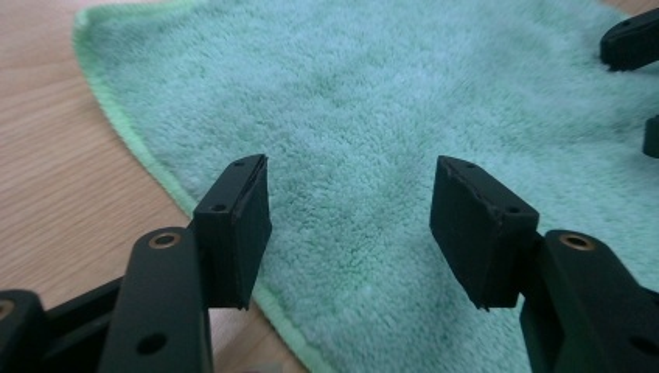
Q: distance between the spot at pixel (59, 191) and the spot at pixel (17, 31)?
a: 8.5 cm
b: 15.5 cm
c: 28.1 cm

a

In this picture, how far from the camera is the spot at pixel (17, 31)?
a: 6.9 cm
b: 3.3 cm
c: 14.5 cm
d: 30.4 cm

c

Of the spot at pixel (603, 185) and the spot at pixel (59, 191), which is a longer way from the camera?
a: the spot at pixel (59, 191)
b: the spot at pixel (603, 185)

b

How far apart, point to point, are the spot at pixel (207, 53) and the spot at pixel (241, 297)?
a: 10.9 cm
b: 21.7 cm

a

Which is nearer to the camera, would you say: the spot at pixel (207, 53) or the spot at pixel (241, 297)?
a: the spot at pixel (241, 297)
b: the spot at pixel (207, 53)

a

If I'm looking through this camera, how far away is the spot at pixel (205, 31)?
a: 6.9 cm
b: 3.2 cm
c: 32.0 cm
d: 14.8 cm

d

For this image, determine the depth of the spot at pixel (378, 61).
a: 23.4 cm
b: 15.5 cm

b

